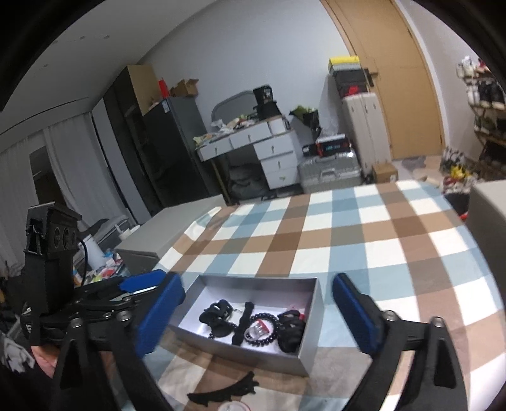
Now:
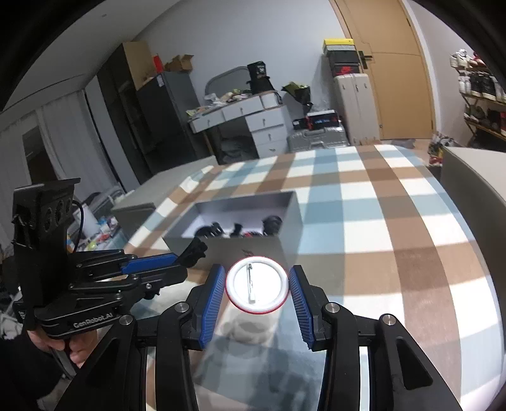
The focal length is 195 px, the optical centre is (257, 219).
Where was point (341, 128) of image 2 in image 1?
[352, 153]
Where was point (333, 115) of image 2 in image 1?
[344, 140]
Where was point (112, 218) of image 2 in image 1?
[117, 254]
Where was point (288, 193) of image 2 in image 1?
[310, 281]
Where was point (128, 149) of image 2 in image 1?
[136, 175]
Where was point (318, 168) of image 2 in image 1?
[337, 219]
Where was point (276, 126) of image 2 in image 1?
[285, 153]
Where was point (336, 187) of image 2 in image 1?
[359, 249]
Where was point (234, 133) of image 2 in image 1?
[242, 160]
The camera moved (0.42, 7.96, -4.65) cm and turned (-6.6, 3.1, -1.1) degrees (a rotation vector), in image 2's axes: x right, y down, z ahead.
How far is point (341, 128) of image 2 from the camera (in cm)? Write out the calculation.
In image 1: (352, 153)
Lens distortion: too large to triangulate
Depth by eye ≈ 124.9 cm
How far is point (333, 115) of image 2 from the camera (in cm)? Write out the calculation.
In image 1: (344, 140)
Lens distortion: too large to triangulate
Depth by eye ≈ 121.4 cm
